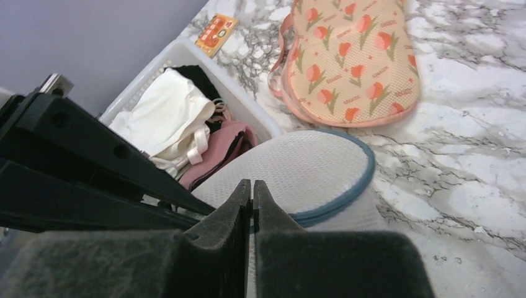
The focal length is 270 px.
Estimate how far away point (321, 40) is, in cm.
41.8
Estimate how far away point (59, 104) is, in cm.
12.9
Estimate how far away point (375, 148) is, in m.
0.346
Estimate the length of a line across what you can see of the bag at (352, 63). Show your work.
True size ≈ 22.5 cm
Opposite edges: (276, 63), (415, 63)
Size in pixels = 415 - 276 = 139 px
